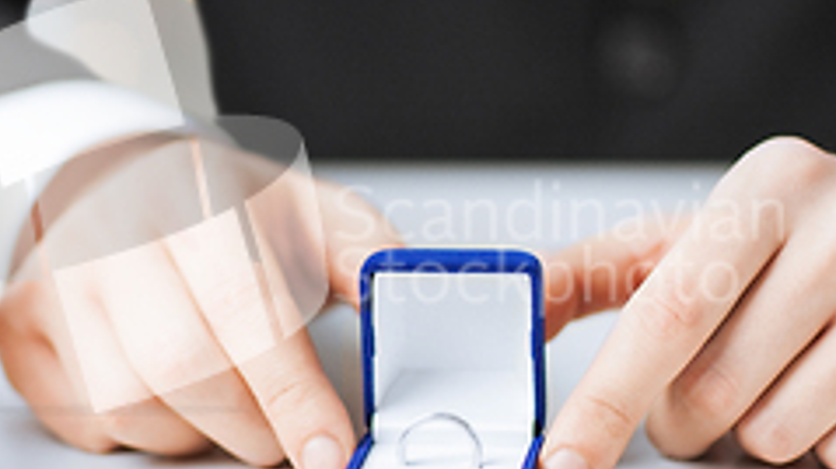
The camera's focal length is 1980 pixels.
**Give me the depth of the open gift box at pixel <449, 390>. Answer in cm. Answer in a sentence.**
Its depth is about 48.4 cm.

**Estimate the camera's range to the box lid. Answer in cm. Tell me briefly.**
Roughly 48.2 cm.

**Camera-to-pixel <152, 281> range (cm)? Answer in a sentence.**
The camera is 49.2 cm from pixel <152, 281>.

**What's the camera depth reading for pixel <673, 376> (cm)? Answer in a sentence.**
The camera is 45.5 cm from pixel <673, 376>.

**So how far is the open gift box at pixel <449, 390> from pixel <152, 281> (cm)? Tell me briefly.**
Roughly 7.9 cm.

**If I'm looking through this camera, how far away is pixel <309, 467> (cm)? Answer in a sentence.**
It's roughly 46.0 cm from the lens.

